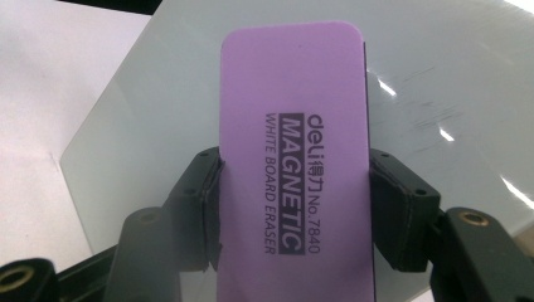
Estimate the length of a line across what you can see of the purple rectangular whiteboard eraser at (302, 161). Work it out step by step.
Actual size ≈ 4.5 cm
Edges: (226, 161), (368, 161)
Size in pixels = 368 - 226 = 142 px
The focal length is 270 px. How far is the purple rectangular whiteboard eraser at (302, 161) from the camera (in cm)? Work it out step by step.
Distance from the camera = focal length * actual size / size in pixels = 270 * 4.5 / 142 = 8.6 cm
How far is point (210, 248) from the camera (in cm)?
7.7
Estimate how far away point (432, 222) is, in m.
0.070
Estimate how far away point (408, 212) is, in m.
0.069
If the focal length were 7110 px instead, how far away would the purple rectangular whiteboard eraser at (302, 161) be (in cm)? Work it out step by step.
Distance from the camera = focal length * actual size / size in pixels = 7110 * 4.5 / 142 = 225.3 cm
